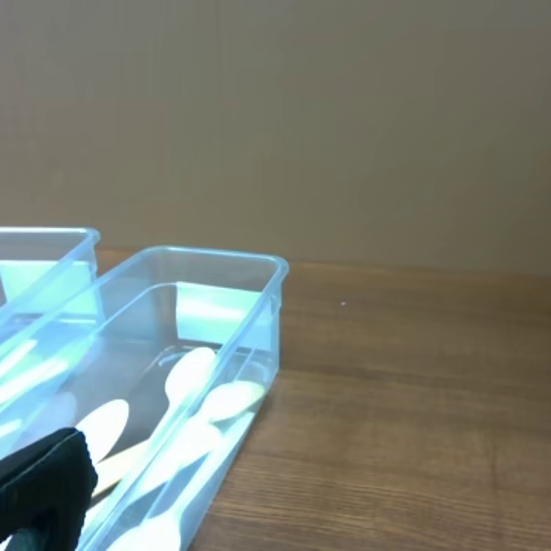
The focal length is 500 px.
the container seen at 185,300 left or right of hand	left
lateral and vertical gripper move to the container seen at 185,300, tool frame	left 132 mm / down 134 mm
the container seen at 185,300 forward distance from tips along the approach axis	319 mm
